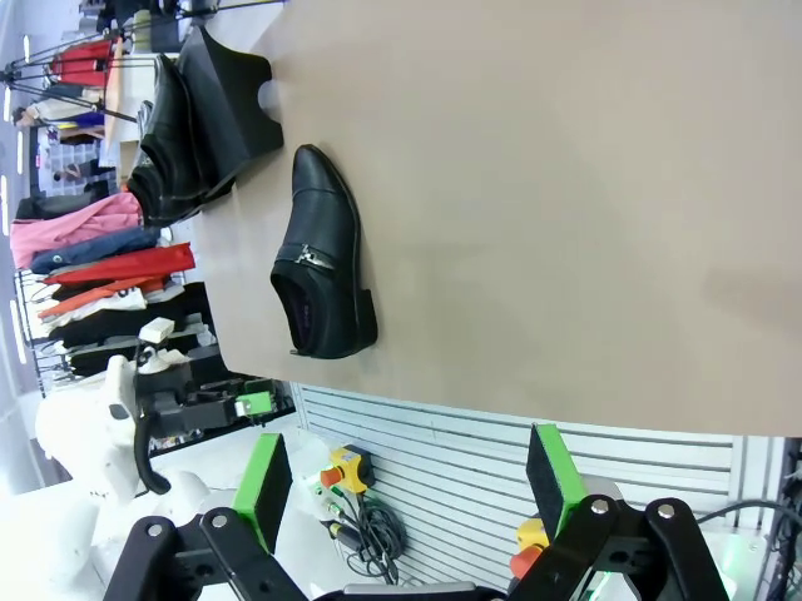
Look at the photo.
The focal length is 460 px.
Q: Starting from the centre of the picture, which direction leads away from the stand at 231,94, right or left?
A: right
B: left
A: A: right
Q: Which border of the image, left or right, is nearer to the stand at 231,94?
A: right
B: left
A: B: left
